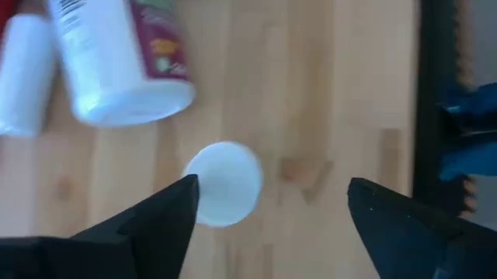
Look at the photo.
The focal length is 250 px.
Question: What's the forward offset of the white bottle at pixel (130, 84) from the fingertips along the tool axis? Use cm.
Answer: approximately 2.8 cm

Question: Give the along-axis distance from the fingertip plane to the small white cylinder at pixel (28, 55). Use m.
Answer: approximately 0.077 m

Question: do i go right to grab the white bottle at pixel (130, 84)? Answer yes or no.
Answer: no

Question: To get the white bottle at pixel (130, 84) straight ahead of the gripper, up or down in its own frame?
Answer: up

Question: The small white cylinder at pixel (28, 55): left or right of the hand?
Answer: left

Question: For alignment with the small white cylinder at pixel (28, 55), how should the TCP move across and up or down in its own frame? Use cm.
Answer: 15.7 cm to the left, 5.3 cm up

